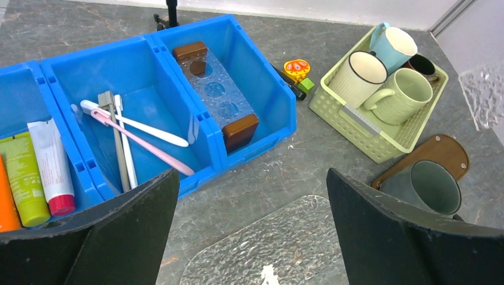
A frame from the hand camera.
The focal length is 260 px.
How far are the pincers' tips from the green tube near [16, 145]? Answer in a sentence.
Measured at the fingertips, my distance to the green tube near [16, 145] is 41.1 centimeters.
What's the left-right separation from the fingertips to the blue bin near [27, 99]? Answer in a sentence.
The horizontal offset in the image from the tool tip to the blue bin near [27, 99] is 31.9 centimeters to the left.
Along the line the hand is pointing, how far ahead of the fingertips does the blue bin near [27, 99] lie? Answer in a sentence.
The forward offset of the blue bin near [27, 99] from the gripper's fingertips along the gripper's axis is 19.7 centimeters.
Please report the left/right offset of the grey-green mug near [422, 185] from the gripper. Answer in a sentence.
To be in line with the grey-green mug near [422, 185], the fingertips should slide 29.6 centimeters to the right.
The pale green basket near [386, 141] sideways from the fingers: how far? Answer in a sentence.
The side offset from the fingertips to the pale green basket near [386, 141] works out to 24.0 centimeters to the right.
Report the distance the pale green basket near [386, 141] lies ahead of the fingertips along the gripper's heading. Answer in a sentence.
Along the tool axis, the pale green basket near [386, 141] sits beyond the tool tip by 21.7 centimeters.
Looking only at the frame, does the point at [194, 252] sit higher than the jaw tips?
No.
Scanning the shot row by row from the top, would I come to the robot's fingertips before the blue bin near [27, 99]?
No.
